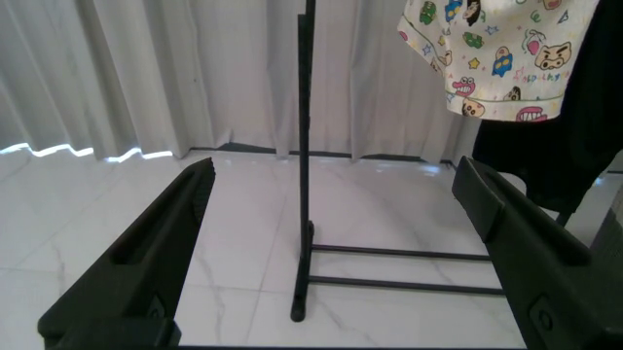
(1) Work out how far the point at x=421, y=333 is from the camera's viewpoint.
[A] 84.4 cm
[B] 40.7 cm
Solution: A
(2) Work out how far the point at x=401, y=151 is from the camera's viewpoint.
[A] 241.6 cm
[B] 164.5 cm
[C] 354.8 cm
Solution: B
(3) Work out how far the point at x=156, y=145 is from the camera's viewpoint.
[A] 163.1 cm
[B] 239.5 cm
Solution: A
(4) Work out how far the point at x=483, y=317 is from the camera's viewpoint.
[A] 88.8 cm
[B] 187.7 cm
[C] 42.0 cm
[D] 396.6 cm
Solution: A
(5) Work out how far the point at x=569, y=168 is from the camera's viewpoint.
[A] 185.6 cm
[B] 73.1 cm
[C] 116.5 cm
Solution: B
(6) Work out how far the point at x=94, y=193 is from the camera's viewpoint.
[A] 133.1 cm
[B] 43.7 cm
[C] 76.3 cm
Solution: A
